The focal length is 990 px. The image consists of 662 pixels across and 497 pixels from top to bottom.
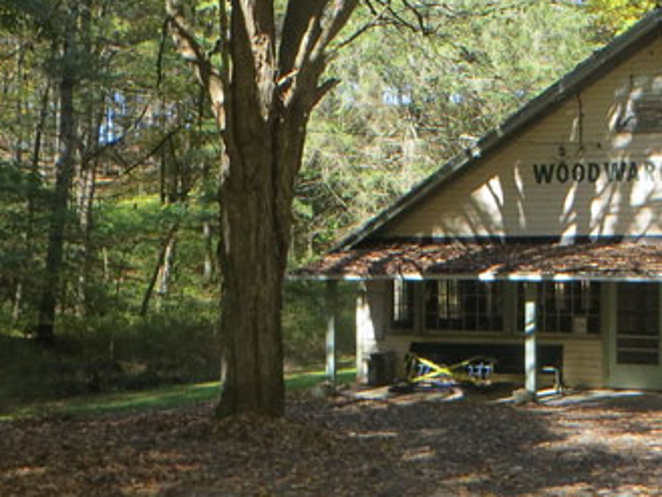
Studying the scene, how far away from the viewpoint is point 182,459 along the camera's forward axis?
10323mm

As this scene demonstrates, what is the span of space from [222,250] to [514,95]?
1694 centimetres

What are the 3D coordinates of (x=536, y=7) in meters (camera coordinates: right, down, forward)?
(5.82, -6.89, 27.48)

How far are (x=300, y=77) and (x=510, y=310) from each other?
7372mm

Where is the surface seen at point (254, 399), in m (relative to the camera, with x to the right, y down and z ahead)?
(-0.85, 1.73, 11.69)

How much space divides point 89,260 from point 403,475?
1758 centimetres

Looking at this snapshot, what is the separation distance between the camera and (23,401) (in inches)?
830

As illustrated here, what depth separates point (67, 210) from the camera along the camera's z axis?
24.1 m

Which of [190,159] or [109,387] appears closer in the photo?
[109,387]

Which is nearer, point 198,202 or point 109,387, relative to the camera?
point 109,387

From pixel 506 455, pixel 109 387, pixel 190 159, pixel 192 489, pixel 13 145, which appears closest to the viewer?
pixel 192 489

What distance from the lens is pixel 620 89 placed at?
16.3 meters

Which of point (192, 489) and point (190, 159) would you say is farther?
point (190, 159)

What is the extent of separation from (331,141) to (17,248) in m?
8.83

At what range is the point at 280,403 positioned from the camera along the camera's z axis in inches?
469

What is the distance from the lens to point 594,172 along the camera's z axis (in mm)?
16470

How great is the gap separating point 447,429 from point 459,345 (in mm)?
4925

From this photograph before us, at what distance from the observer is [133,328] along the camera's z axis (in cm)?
2627

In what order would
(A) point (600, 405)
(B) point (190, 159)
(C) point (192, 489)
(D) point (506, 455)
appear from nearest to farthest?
1. (C) point (192, 489)
2. (D) point (506, 455)
3. (A) point (600, 405)
4. (B) point (190, 159)

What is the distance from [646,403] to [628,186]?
3713 millimetres

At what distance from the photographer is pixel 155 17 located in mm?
27051

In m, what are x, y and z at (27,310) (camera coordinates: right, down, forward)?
(-7.66, 1.57, 26.78)

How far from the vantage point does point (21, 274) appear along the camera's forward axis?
23.8 meters
